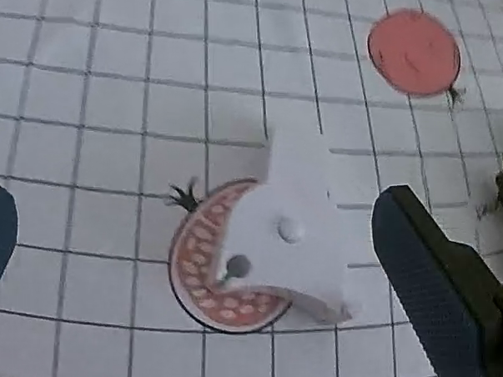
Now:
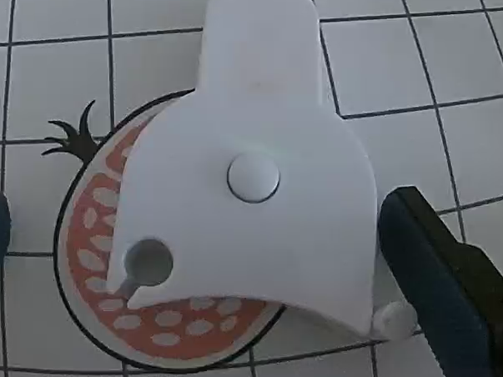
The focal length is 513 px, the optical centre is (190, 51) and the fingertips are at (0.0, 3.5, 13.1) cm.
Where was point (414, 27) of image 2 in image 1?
[376, 161]
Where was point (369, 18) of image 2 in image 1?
[353, 153]
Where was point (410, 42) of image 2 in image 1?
[373, 170]
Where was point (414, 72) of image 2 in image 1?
[373, 187]
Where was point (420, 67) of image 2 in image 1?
[377, 185]
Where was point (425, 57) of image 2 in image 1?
[380, 179]
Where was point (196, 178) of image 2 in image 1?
[265, 226]
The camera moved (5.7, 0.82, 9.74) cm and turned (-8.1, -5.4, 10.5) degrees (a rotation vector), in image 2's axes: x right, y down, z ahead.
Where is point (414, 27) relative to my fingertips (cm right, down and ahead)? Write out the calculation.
Same point in image 1: (376, 161)
Lens distortion: too large to triangulate
Depth ≈ 14.2 cm
Right of the camera ≈ 6.6 cm
Down from the camera ≈ -0.7 cm
From the fingertips = (right, down, depth) - fingertips = (6.6, -0.7, 14.2) - (0.0, 3.5, 13.1) = (6.6, -4.2, 1.1) cm
Is that point where the fingertips would close? no
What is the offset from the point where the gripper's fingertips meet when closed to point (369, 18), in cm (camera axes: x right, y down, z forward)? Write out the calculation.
Same point in image 1: (353, 153)
Lens distortion: too large to triangulate
Depth ≈ 14.4 cm
Right of the camera ≈ 5.3 cm
Down from the camera ≈ -1.0 cm
From the fingertips = (right, down, depth) - fingertips = (5.3, -1.0, 14.4) - (0.0, 3.5, 13.1) = (5.3, -4.5, 1.3) cm
Is that point where the fingertips would close? no
